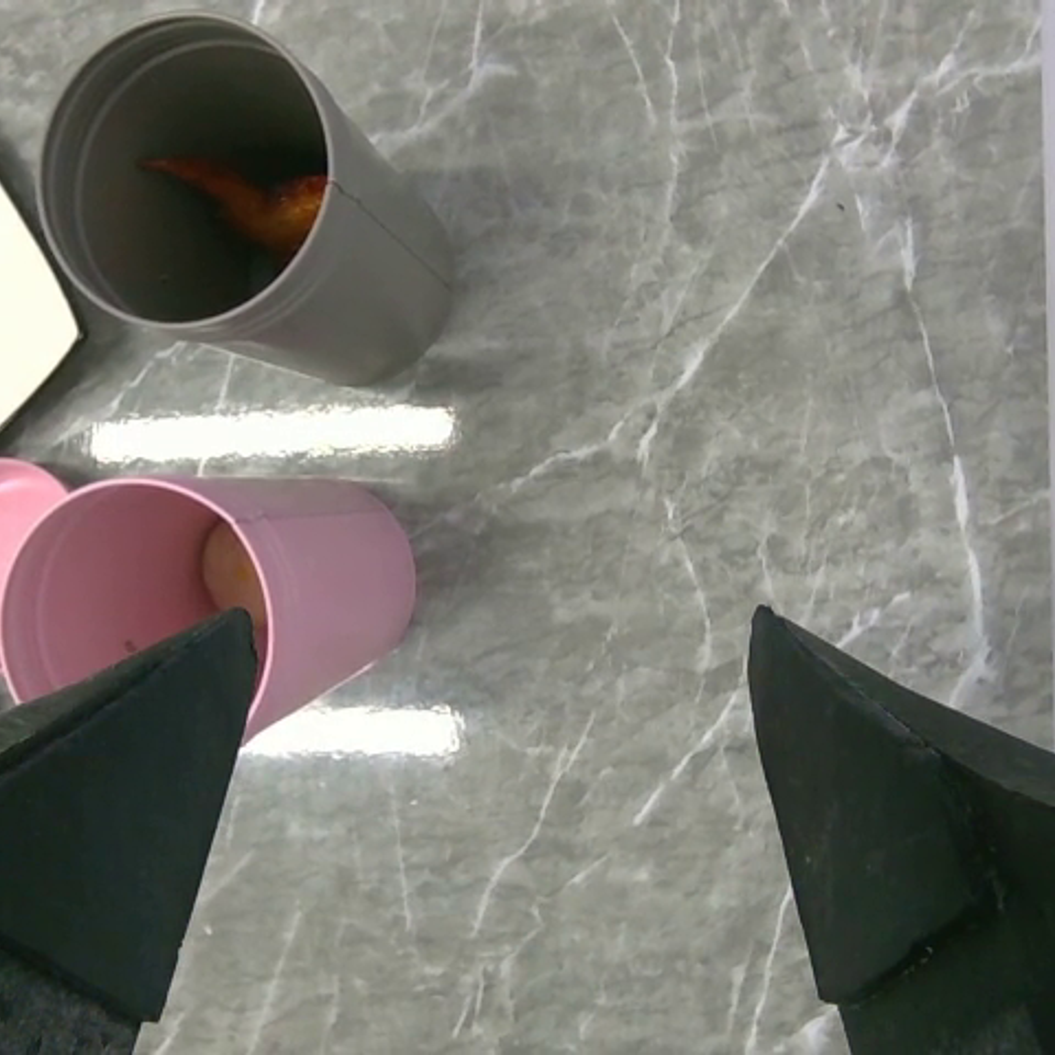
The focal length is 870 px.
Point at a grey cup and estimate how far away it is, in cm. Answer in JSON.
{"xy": [357, 275], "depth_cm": 31.2}
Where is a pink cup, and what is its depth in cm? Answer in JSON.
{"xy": [346, 583], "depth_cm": 34.0}
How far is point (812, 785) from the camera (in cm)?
11.4
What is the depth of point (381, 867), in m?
0.444
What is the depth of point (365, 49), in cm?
42.7
